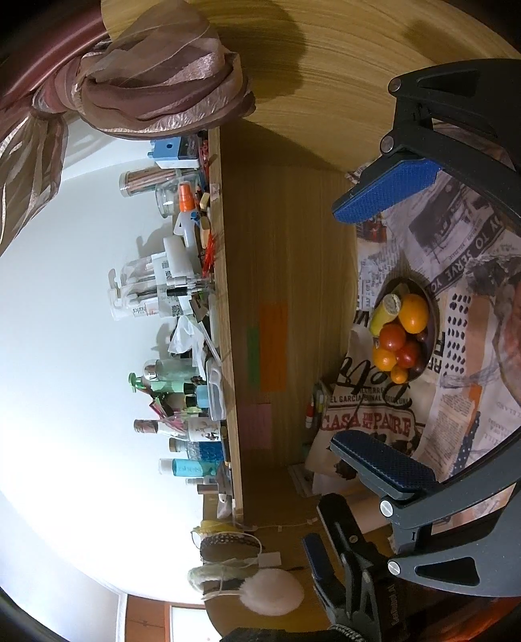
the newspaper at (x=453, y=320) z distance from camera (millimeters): 292
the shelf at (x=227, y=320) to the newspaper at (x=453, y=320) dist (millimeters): 329
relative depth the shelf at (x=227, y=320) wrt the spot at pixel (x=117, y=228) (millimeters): -142
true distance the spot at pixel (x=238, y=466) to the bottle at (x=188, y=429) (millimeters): 104
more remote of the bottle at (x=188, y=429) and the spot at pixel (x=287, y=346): spot at pixel (x=287, y=346)
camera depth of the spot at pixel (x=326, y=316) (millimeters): 560
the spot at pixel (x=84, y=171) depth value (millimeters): 383
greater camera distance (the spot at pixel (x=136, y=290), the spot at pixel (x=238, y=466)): spot at pixel (x=136, y=290)
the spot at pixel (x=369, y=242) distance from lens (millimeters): 510
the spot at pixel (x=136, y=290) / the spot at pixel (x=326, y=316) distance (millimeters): 416
